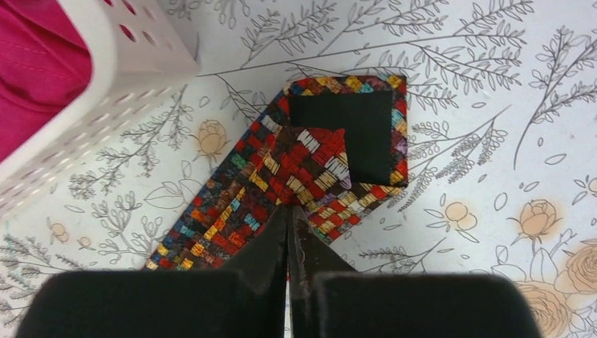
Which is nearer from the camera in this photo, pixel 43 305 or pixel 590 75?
pixel 43 305

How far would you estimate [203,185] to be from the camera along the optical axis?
0.198 meters

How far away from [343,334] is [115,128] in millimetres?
175

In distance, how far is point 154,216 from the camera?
0.684 ft

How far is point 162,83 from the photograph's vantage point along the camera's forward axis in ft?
0.490

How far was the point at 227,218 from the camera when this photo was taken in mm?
184

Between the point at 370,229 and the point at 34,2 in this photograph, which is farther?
the point at 370,229

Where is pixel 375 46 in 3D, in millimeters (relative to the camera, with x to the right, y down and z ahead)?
(36, -58, 165)

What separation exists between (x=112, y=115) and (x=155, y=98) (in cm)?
2.6

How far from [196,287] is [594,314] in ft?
0.758

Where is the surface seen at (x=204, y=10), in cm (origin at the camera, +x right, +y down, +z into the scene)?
(-4.8, -8.0, 17.3)

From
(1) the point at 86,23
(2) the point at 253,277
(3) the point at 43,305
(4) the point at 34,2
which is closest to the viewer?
(3) the point at 43,305

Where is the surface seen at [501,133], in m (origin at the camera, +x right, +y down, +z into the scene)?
(0.097, -0.017, 0.167)

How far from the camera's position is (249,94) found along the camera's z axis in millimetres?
180

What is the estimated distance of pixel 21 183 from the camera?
0.147 m

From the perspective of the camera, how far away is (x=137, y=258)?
0.218 metres

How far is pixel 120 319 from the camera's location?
0.030m

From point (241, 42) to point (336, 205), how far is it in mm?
95

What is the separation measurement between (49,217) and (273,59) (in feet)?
0.588

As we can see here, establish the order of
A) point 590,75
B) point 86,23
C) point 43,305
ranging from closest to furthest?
point 43,305, point 86,23, point 590,75

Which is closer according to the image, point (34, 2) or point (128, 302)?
point (128, 302)

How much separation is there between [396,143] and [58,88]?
14.8 cm

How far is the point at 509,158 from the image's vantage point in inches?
6.65
